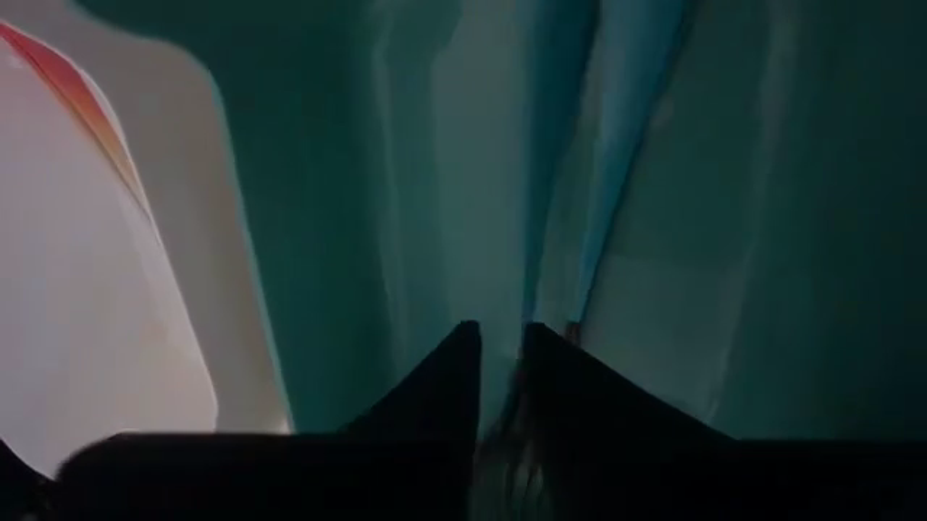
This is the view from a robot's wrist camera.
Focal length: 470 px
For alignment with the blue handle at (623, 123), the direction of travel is right.
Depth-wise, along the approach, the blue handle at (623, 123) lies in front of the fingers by 1 inch.
